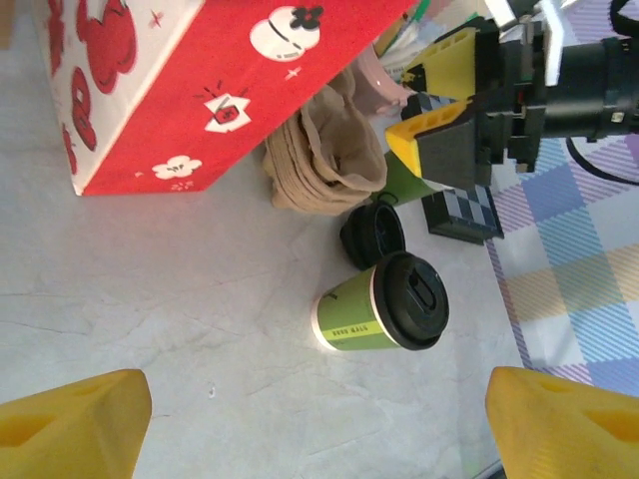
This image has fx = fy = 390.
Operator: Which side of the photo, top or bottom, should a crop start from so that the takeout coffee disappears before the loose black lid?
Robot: Bottom
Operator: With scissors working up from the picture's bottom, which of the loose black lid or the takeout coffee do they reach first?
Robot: The takeout coffee
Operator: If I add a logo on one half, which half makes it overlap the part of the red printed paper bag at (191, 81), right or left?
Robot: Left
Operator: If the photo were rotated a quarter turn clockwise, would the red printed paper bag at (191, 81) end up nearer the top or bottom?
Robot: Top
